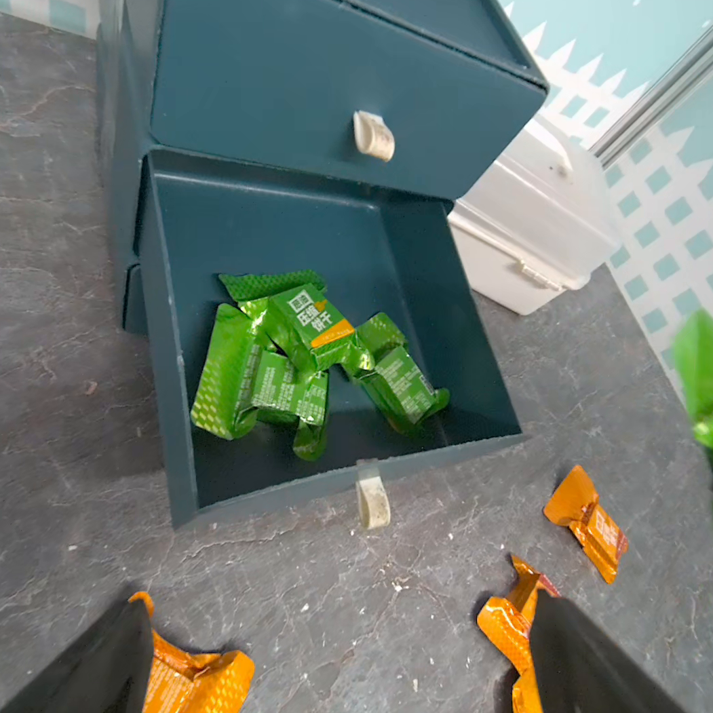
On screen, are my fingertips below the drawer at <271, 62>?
yes
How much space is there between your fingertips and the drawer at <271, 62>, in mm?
190
